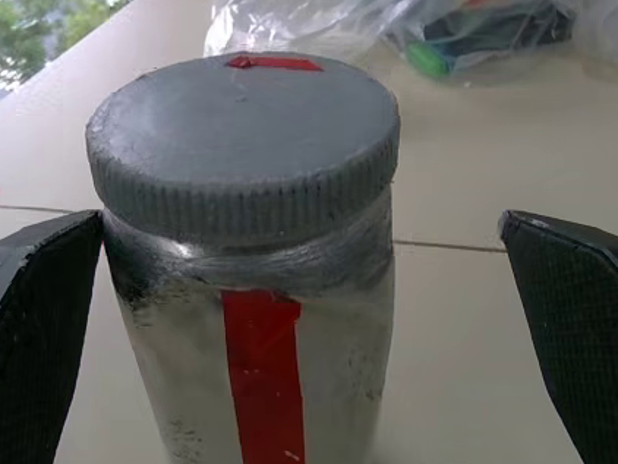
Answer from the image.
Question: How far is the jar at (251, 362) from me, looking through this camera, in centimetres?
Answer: 8.1 centimetres

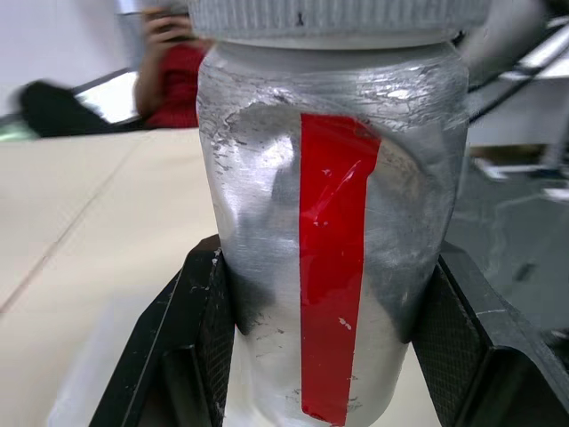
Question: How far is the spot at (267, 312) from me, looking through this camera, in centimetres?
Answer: 7.3 centimetres

